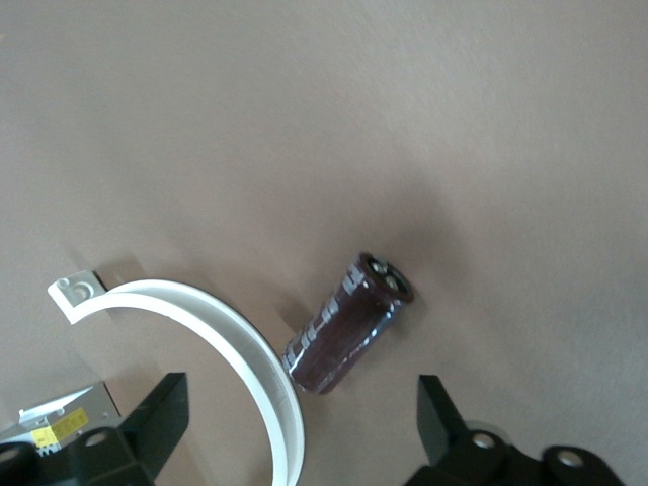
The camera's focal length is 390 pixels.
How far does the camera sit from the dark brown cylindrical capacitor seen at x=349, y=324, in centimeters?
15.9 cm.
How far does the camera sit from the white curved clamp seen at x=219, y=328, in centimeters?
19.1 cm.
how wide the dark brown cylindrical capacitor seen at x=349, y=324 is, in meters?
0.025 m.
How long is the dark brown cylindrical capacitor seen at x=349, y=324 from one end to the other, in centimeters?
6.5 cm.
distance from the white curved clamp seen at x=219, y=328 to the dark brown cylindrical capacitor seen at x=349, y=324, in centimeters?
7.0 cm.
